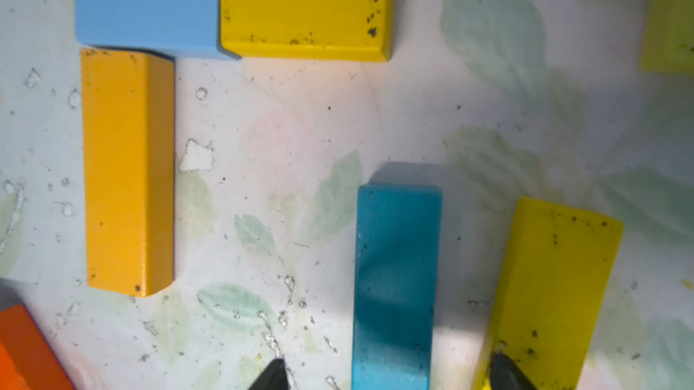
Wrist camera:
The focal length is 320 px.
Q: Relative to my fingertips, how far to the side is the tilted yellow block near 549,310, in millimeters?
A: right by 55 mm
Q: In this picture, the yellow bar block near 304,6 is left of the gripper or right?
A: left
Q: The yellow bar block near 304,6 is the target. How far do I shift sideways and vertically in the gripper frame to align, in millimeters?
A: left by 26 mm and up by 88 mm
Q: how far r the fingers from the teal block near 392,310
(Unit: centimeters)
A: 2.0 cm
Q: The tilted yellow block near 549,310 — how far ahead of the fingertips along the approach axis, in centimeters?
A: 1.6 cm
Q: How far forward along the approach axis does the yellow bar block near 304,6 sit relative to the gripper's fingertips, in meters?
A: 0.059 m
